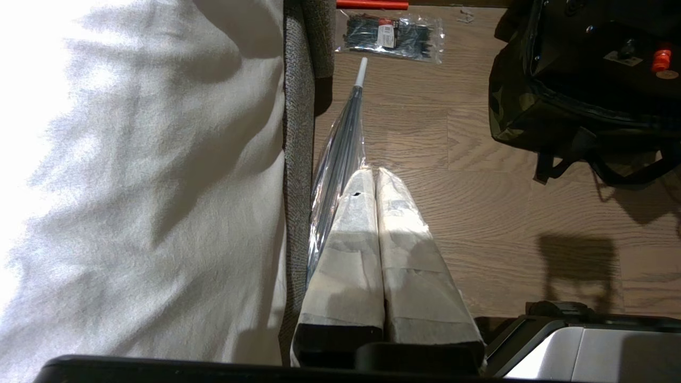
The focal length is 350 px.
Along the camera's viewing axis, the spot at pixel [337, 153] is 67.7 centimeters out.
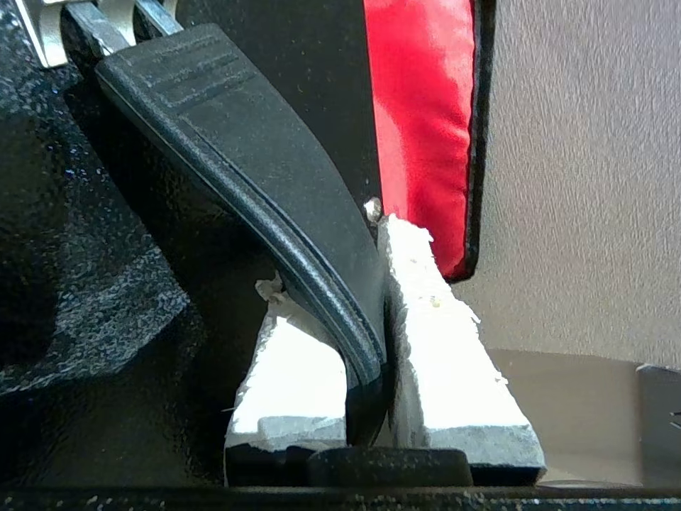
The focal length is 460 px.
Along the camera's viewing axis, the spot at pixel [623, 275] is 31.2 centimeters out.
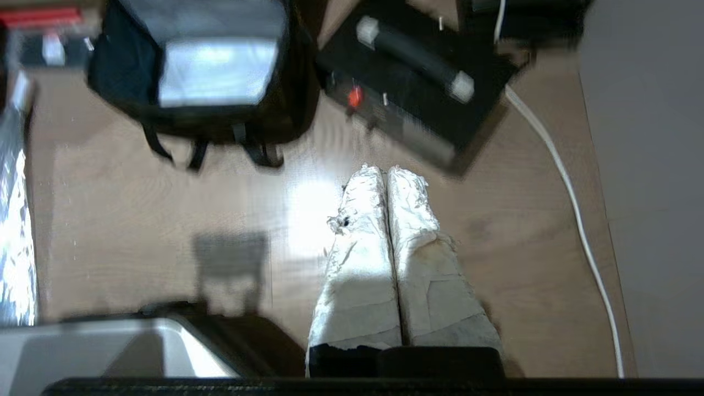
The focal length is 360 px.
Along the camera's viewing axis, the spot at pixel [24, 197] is 69.6 centimeters out.
